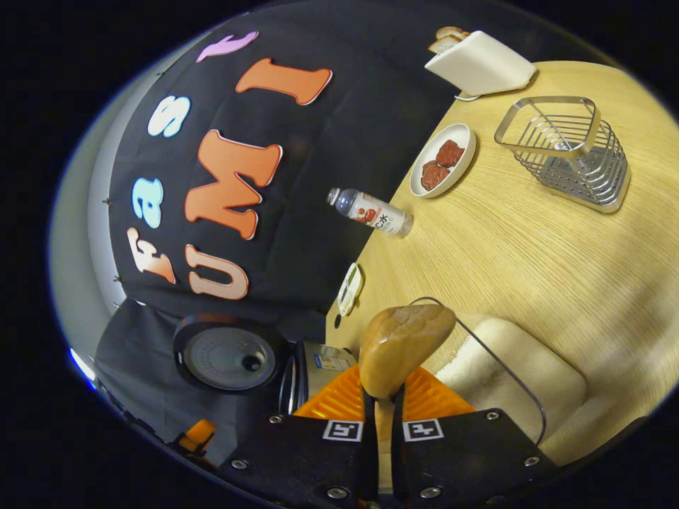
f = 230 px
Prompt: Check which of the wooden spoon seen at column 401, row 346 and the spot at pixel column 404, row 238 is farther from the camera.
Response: The spot at pixel column 404, row 238

